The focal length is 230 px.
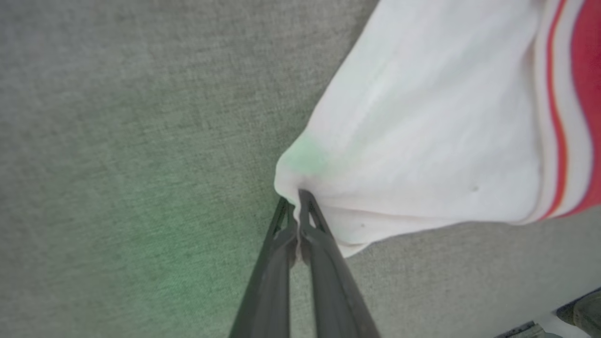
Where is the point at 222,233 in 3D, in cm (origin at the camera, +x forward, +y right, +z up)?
(10.1, -3.3, -3.1)

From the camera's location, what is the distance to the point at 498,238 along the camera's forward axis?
132 millimetres

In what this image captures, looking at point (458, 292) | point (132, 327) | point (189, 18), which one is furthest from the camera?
point (458, 292)

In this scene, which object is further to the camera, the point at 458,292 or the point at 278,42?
the point at 458,292

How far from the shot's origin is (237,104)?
0.293 ft

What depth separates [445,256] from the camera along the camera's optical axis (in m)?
0.127

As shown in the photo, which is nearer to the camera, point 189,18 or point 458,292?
point 189,18

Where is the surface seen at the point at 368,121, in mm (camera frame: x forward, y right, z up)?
(91, 28, 16)

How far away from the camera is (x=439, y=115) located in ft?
0.319

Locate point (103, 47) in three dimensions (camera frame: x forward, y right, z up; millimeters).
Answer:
(78, -68, 41)

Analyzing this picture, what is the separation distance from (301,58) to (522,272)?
0.660 feet

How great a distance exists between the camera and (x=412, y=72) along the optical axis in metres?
0.088

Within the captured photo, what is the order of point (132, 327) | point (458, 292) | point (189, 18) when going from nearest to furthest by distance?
point (189, 18), point (132, 327), point (458, 292)

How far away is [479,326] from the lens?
0.511ft

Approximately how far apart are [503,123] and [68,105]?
17.9cm

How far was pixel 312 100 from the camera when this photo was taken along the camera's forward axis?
9.4 centimetres

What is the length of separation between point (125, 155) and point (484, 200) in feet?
0.536

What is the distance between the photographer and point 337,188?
0.098m

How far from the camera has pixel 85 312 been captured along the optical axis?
0.101 m

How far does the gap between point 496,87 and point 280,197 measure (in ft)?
0.345

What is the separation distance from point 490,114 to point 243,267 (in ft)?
0.433

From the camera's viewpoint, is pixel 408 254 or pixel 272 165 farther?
pixel 408 254

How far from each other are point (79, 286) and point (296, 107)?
0.400 feet
